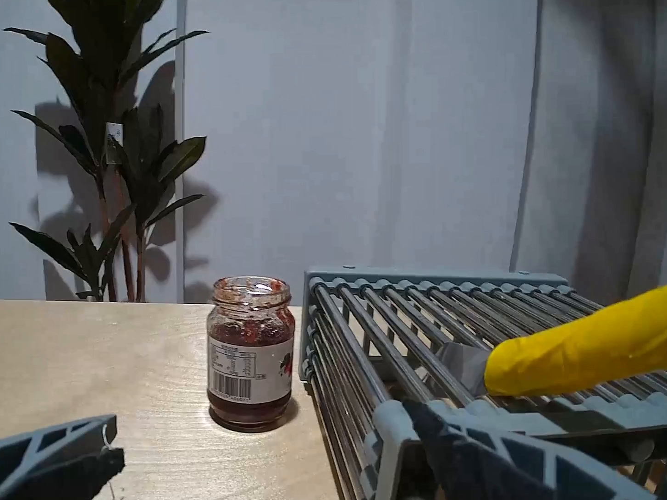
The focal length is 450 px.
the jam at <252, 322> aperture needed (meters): 0.055
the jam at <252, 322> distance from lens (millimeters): 276
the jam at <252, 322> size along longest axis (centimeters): 10.0
